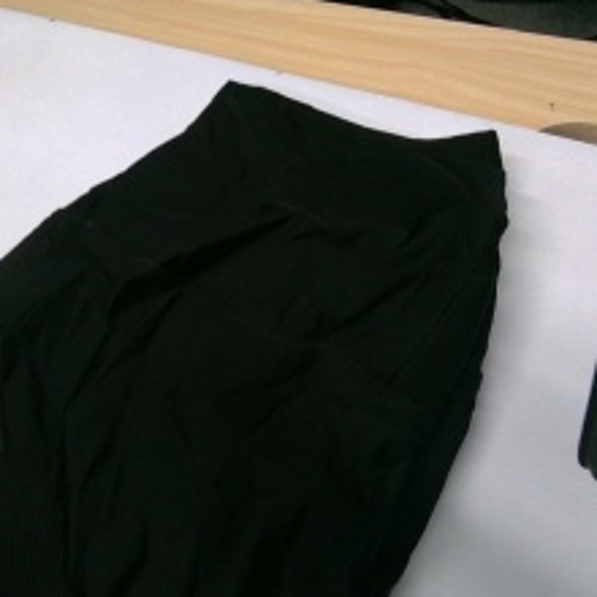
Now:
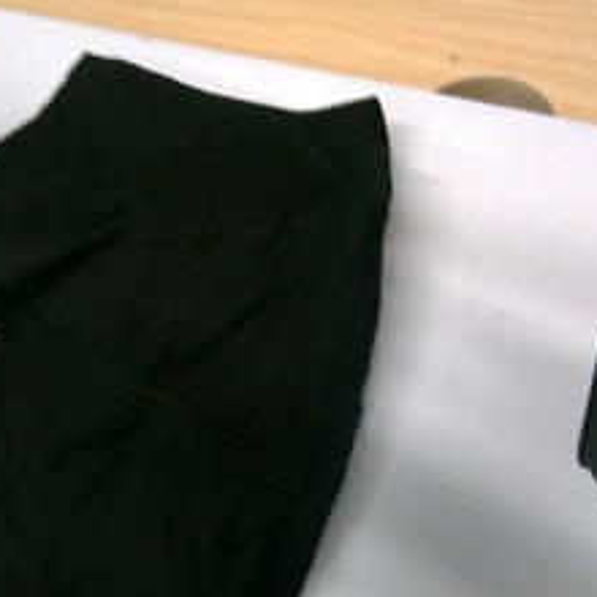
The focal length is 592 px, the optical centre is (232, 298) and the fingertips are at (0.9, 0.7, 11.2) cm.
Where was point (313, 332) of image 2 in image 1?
[447, 309]
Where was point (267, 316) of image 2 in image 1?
[407, 295]
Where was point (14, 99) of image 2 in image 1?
[166, 114]
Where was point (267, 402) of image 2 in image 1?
[410, 359]
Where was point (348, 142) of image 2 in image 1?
[471, 165]
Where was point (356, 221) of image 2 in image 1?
[483, 226]
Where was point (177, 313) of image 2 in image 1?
[328, 289]
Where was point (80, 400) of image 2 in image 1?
[244, 352]
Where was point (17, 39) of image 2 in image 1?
[162, 66]
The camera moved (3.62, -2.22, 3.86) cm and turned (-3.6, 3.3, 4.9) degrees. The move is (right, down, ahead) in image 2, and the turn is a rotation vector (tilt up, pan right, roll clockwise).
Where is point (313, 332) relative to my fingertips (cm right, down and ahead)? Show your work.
Match in image 1: (447, 309)
Lens distortion: small
With the camera's turn undone = (447, 309) rotated by (3.6, -3.3, -4.9) degrees = (408, 255)
Disparity in x = 408 - 313 = 95 px
Pixels from centre = 408 - 232 = 176 px
Depth = (focal length * move right - pixels from centre * move ahead) / disparity = (592 * 3.62 - 176 * 3.86) / 95 = (2143.04 - 679.36) / 95 = 1463.68 / 95 = 15.4 cm
Right of the camera = (x - centre x) * depth / focal length = (313 - 232) * 15.4 / 592 = 2.1 cm
Down from the camera = (y - centre y) * depth / focal length = (332 - 298) * 15.4 / 592 = 0.9 cm
From the fingertips = (right, down, depth) - fingertips = (2.1, 0.9, 15.4) - (0.9, 0.7, 11.2) = (1.2, 0.2, 4.2) cm
Between the fingers? no
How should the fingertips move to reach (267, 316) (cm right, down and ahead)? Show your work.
Match in image 1: (407, 295)
Lens distortion: small
With the camera's turn undone = (407, 295) rotated by (3.6, -3.3, -4.9) degrees = (369, 245)
Disparity in x = 369 - 267 = 102 px
Pixels from centre = 369 - 232 = 137 px
Depth = (focal length * move right - pixels from centre * move ahead) / disparity = (592 * 3.62 - 137 * 3.86) / 102 = (2143.04 - 528.82) / 102 = 1614.22 / 102 = 15.8 cm
Right of the camera = (x - centre x) * depth / focal length = (267 - 232) * 15.8 / 592 = 0.9 cm
Down from the camera = (y - centre y) * depth / focal length = (316 - 298) * 15.8 / 592 = 0.5 cm
From the fingertips = (right, down, depth) - fingertips = (0.9, 0.5, 15.8) - (0.9, 0.7, 11.2) = (0.0, -0.2, 4.6) cm
Between the fingers? no
